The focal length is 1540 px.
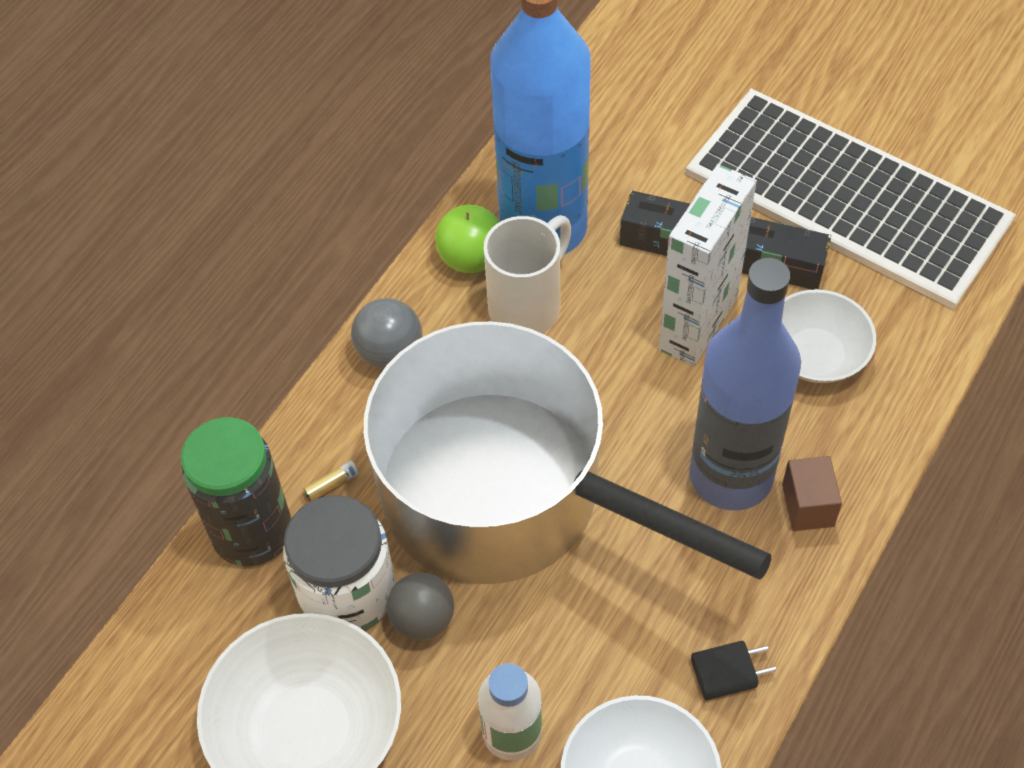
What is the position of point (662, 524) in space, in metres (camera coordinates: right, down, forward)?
(0.119, 0.111, 1.220)

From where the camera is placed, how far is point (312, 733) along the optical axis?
1263mm

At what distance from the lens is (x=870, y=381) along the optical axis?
1434mm

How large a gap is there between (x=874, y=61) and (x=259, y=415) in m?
1.17

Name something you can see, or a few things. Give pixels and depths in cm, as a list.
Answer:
- plug (727,669): 126.8 cm

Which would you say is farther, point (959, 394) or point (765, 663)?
point (959, 394)

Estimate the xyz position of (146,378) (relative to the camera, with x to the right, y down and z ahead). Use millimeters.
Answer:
(-585, -9, 2465)

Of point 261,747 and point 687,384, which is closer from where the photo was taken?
point 261,747

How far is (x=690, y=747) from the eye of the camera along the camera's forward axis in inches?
48.68

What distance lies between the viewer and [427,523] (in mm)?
1256

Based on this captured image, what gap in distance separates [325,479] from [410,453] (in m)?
0.08

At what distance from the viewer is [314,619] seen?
4.176 feet

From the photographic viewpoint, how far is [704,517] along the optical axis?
1.36 meters

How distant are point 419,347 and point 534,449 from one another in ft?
0.49

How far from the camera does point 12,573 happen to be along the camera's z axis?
228.7cm

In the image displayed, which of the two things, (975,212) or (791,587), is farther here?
(975,212)

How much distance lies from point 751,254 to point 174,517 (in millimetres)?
1176

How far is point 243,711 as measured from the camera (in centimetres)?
126.7
